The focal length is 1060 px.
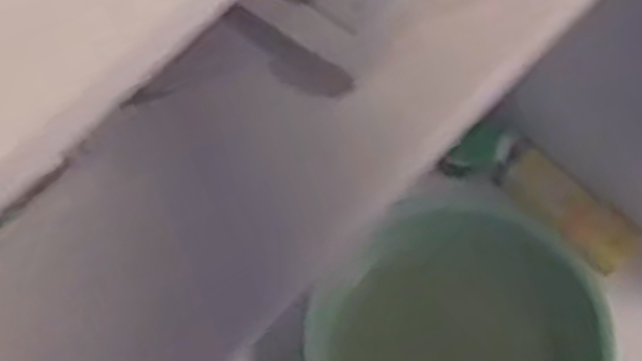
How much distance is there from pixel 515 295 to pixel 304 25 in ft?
1.996

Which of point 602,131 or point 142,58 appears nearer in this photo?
point 142,58

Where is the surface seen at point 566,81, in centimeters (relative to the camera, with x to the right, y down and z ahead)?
(23.0, -9.3, 100.5)

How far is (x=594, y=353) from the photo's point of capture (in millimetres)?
1019

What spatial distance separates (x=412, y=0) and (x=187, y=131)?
0.123 metres

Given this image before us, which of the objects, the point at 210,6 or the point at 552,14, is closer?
the point at 210,6

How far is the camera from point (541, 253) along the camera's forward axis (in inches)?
40.51

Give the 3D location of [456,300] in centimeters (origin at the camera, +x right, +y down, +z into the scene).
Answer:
(13.3, 11.9, 104.6)

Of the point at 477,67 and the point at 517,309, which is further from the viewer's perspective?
the point at 517,309

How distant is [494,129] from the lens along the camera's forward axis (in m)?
1.090

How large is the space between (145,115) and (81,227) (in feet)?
0.195

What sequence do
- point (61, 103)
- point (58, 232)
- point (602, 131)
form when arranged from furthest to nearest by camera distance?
point (602, 131) > point (58, 232) > point (61, 103)

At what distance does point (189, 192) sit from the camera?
491 mm

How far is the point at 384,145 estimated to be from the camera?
1.627ft

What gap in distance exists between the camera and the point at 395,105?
49.7cm

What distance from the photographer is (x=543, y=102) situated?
1.041m

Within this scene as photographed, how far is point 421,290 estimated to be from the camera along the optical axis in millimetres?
1049

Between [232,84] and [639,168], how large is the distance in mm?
619

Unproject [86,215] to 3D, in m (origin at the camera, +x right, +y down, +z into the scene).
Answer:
(-0.107, 0.016, 0.478)

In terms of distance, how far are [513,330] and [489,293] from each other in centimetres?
4.3

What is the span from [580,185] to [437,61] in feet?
2.009

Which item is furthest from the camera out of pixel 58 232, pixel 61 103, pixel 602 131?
pixel 602 131

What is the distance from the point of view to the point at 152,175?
1.601 feet
